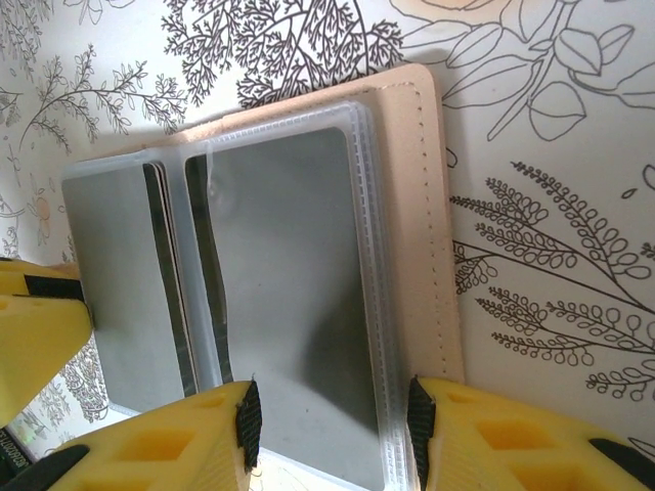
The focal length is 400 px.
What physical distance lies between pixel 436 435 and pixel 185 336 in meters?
0.08

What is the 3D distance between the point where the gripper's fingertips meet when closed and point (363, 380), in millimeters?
8

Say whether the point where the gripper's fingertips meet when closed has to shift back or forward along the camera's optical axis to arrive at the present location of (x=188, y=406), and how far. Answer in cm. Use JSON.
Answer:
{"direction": "back", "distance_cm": 1.8}

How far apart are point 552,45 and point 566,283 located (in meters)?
0.04

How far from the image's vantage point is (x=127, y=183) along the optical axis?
0.12 m

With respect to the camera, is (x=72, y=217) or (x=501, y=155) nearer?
(x=501, y=155)

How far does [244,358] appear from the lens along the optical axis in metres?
0.12

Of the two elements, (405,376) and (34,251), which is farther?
(34,251)

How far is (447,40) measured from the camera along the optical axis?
0.08 meters

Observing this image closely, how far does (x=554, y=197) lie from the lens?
0.239ft

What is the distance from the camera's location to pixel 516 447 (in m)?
0.07

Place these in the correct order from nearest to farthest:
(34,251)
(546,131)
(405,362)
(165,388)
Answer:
(546,131) < (405,362) < (165,388) < (34,251)

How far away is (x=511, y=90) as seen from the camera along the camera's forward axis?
0.241 feet

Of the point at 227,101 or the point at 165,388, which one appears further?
the point at 165,388

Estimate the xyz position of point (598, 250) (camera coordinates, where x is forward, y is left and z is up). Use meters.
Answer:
(0.071, -0.048, -0.001)

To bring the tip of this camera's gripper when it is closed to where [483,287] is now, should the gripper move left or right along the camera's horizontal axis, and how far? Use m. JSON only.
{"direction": "right", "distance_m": 0.031}

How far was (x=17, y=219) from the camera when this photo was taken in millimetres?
213

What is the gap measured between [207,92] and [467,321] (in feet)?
0.31

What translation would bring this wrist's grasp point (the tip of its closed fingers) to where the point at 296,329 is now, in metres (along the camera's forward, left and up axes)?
(0.008, 0.010, 0.014)

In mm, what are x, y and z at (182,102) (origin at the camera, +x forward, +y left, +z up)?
(123, 46, 44)

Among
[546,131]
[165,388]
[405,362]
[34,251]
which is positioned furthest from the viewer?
[34,251]

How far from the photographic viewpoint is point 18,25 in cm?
17.1

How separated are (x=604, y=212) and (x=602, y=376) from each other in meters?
0.03

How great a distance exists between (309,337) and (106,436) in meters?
0.05

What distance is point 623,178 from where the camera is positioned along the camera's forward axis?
0.07 metres

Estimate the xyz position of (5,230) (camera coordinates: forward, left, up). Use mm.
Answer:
(226, 186, 8)

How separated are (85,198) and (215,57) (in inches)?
2.73
